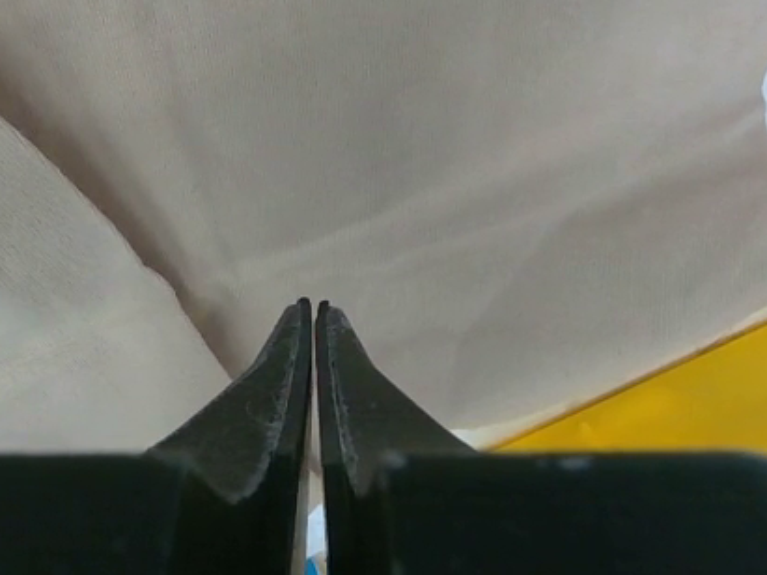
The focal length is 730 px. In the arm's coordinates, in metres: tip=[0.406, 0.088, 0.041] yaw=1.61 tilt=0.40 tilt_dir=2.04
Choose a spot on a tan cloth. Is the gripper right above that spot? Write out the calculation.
Tan cloth: pixel (407, 47)
Going straight down, the gripper lands at: (269, 236)
Error right in the picture ≈ 0.031 m
Error up in the picture ≈ 0.043 m
Picture right, in the arm's axes = (cos(yaw), sin(yaw)) = (cos(1.61), sin(1.61)) = (-0.039, 0.999)
Picture up, in the arm's axes = (-sin(yaw), cos(yaw)) = (-0.999, -0.039)
Move = error right · picture right + error up · picture up = 0.031 · (-0.039, 0.999) + 0.043 · (-0.999, -0.039) = (-0.044, 0.029) m
Target = tip + move = (0.406, 0.088) + (-0.044, 0.029) = (0.362, 0.117) m
Distance to move = √((-0.044)² + 0.029²) = 0.053 m
Lined up (within 0.02 m)? 0.053 ≥ 0.02, so no
